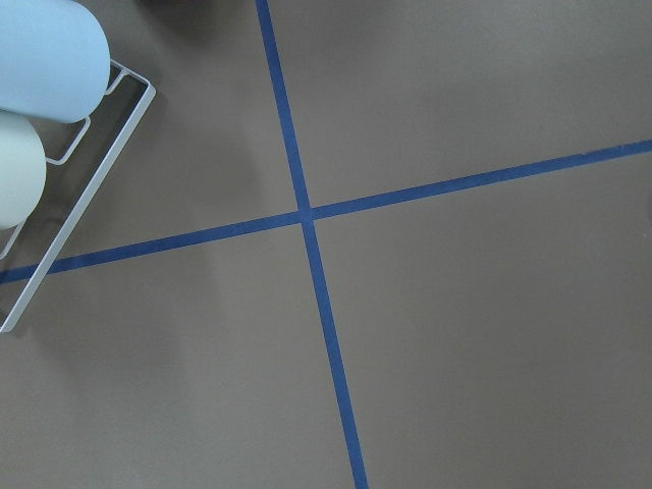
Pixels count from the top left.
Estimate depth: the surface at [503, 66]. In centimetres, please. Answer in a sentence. Along the camera's viewing axis, the surface at [503, 66] is 39.2 centimetres out.
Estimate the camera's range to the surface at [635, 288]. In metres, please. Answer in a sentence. From the viewpoint of this photo, the surface at [635, 288] is 0.381 metres away.
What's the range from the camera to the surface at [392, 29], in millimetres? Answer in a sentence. Along the camera's viewing axis, the surface at [392, 29] is 392 millimetres out.
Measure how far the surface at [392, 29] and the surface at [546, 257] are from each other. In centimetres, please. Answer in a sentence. A straight line from the surface at [392, 29] to the surface at [546, 257] would be 22.5 centimetres long.
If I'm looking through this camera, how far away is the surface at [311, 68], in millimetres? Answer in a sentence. Looking through the camera, the surface at [311, 68] is about 389 millimetres away.
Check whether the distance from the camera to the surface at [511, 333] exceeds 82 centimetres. no
